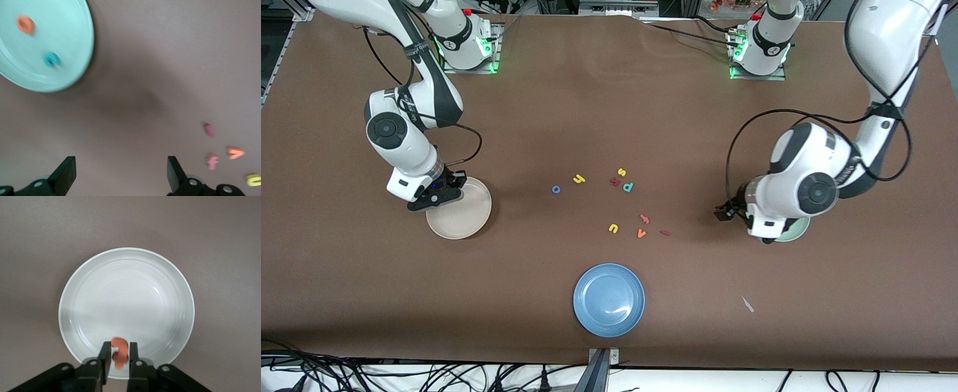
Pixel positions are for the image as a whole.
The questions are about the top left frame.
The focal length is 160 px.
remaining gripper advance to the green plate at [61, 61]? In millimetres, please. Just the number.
117
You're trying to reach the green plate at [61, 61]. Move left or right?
left
